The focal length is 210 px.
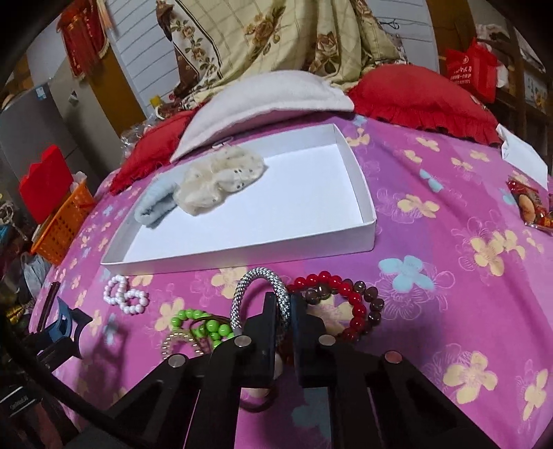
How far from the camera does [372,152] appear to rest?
0.245 m

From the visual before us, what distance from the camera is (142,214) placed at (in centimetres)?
25.8

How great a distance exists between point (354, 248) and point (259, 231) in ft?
0.311

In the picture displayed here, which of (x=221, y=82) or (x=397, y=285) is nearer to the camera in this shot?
(x=397, y=285)

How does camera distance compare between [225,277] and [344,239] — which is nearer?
[344,239]

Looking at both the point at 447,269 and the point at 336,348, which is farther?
the point at 447,269

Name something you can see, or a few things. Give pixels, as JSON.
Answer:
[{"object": "silver rope bracelet", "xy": [259, 276]}, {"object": "snack packet", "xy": [529, 204]}, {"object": "brown bead bracelet", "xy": [375, 304]}]

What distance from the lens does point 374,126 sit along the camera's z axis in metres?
0.288

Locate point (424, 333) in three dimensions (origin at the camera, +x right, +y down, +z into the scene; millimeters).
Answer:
(95, 57, 106)

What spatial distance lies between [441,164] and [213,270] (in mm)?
297

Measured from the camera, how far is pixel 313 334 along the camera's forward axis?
85 millimetres

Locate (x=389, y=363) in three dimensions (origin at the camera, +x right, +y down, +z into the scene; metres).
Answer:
(0.040, 0.043, 0.061)

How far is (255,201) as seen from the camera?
0.243 meters

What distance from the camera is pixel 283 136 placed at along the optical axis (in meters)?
0.286

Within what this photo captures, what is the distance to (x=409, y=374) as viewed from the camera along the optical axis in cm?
5.3

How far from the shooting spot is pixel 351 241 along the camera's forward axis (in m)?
0.150

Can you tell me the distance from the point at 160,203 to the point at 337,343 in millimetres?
298

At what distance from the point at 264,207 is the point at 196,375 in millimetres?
190
